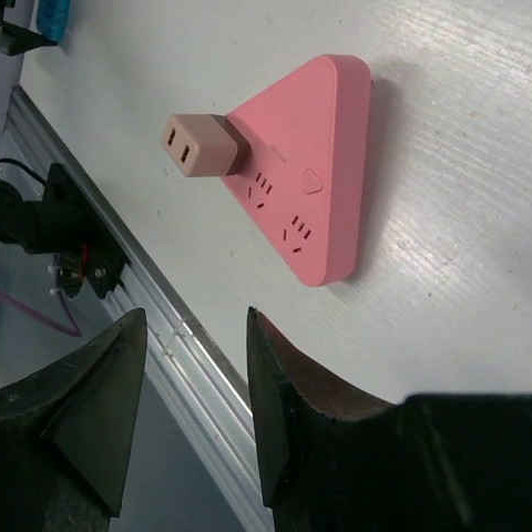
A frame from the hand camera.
Q1. To drag a cursor across this photo from the adapter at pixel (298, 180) to the plug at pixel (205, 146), which way would you move the mouse, left or right?
A) right
B) left
A1. B

Q2. To drag a cursor across this photo from the adapter to the plug, which way would you move the mouse, right or left?
A) left
B) right
A2. A

